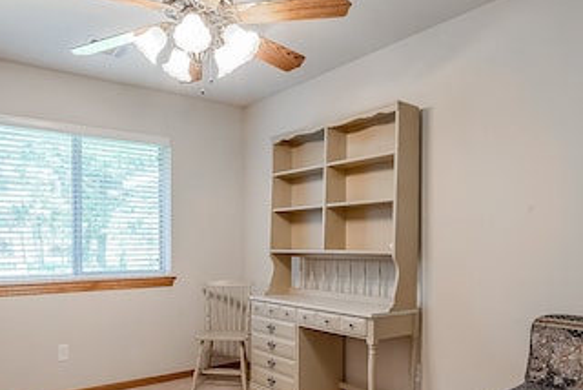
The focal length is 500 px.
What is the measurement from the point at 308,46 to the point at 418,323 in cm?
192

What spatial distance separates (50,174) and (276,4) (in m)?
2.36

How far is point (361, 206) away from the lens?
3.59 m

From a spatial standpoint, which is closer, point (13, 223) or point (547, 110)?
point (547, 110)

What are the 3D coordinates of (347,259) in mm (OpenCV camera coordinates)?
(381, 481, 3775)

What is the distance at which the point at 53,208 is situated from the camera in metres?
3.55

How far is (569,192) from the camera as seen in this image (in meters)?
2.66

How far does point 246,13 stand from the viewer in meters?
2.13

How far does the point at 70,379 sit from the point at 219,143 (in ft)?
7.72

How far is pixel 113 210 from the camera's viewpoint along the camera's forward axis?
12.8ft

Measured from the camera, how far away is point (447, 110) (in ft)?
10.5

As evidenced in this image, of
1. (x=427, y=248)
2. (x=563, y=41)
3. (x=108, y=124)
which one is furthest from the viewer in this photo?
(x=108, y=124)

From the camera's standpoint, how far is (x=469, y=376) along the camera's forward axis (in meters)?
2.98

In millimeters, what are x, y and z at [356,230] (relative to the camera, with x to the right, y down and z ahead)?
(435, 259, 3690)

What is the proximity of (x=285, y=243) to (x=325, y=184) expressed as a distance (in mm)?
751

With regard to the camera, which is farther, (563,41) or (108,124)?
(108,124)

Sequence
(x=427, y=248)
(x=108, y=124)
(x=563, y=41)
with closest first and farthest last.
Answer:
(x=563, y=41) → (x=427, y=248) → (x=108, y=124)

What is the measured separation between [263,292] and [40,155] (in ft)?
7.13

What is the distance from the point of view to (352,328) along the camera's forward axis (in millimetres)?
3082

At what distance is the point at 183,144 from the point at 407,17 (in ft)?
6.87

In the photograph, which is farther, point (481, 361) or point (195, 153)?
point (195, 153)

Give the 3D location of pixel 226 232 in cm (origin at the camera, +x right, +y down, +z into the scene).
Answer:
(-62, 35, 455)

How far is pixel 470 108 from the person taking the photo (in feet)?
10.1
